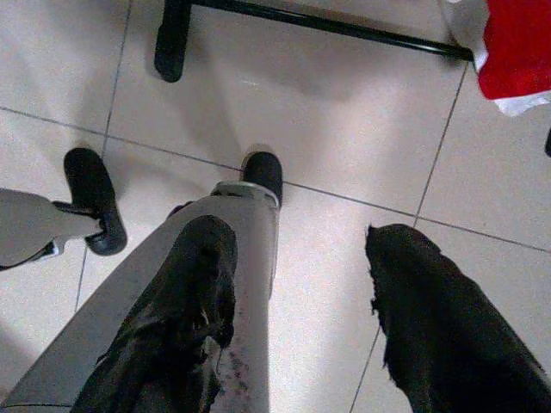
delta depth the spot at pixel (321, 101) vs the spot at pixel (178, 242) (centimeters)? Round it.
Roughly 47 cm.
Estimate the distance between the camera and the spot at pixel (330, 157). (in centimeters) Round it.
Roughly 57 cm.
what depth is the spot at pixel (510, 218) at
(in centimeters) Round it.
Roughly 59 cm.
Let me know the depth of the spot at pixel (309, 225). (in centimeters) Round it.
Roughly 59 cm.
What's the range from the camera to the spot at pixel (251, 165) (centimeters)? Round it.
Roughly 55 cm.
